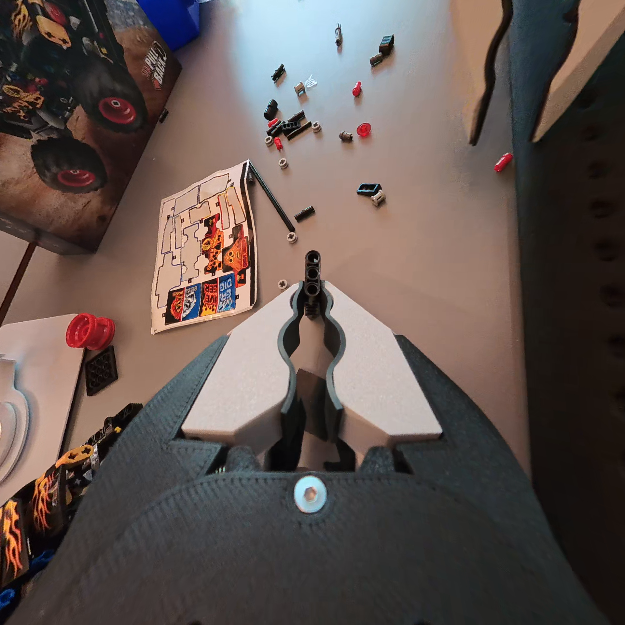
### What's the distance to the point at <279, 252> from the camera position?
20.2 cm

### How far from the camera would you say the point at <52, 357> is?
25.1 cm

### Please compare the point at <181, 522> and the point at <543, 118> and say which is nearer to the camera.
the point at <181, 522>

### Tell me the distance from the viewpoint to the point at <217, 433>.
6.4 cm

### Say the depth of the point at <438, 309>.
15.3 cm

